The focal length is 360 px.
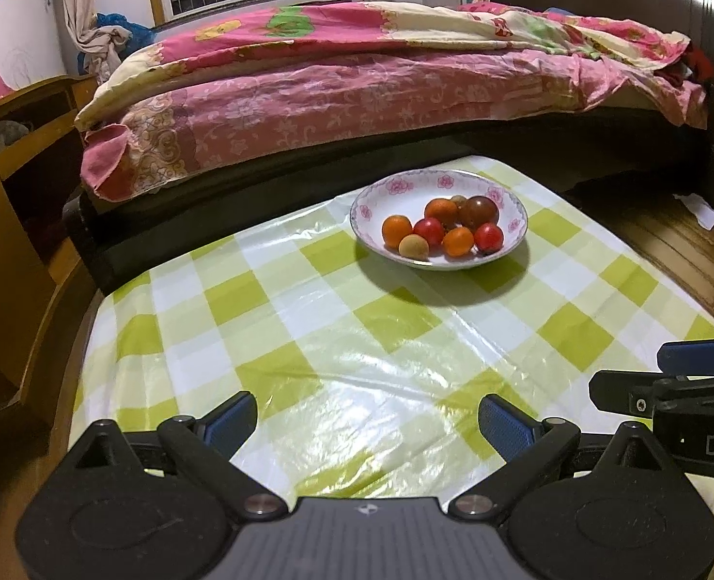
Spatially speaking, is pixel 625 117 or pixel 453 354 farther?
pixel 625 117

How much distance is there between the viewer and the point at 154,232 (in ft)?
1.23

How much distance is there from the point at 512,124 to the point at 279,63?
36.4 cm

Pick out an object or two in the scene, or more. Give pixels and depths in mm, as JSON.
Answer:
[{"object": "white floral bowl", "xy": [510, 200], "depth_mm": 361}, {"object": "green-checked table", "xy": [316, 326], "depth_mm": 303}, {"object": "pink floral quilt", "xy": [364, 93], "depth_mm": 400}]

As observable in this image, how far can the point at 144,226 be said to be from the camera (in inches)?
14.67

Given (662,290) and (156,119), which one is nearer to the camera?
(662,290)

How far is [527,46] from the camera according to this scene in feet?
1.61

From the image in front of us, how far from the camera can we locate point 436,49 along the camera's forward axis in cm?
43.2

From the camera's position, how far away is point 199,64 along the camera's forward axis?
34.9 centimetres

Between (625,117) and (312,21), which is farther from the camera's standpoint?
(625,117)

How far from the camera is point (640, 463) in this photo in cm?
6.3

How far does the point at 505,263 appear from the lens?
33.5cm

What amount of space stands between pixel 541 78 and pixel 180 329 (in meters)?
0.63

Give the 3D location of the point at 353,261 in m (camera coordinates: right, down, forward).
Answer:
(-0.003, -0.029, 0.363)

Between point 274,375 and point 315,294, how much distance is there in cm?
9.3

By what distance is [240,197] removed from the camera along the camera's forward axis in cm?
40.0

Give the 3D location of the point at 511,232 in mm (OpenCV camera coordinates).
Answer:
(154, -59, 335)

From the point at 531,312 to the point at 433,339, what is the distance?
0.304 ft
